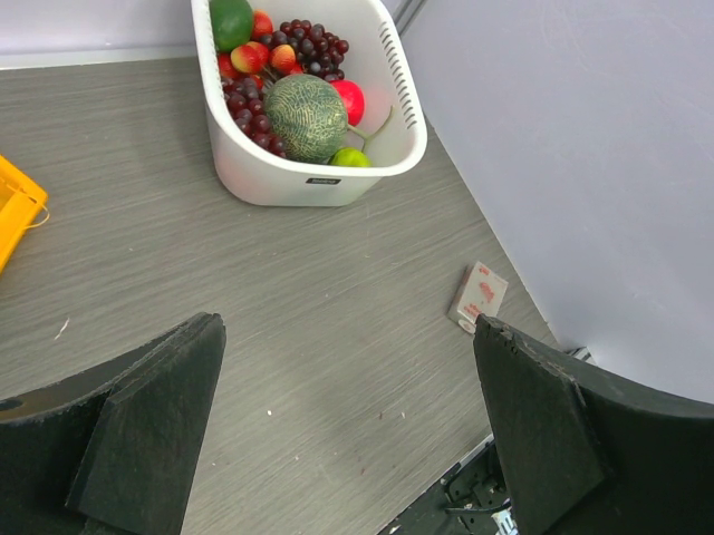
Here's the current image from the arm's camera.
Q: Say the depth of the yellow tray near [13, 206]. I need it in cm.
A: Looks like 43.6 cm.
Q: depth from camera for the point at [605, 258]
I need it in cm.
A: Approximately 71.7 cm.
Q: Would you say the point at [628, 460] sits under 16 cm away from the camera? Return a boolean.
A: true
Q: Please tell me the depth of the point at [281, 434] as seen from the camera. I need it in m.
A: Estimated at 0.517 m.
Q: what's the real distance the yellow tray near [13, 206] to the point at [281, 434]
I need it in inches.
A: About 14.7 in apart.
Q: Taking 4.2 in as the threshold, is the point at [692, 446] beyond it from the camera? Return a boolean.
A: false
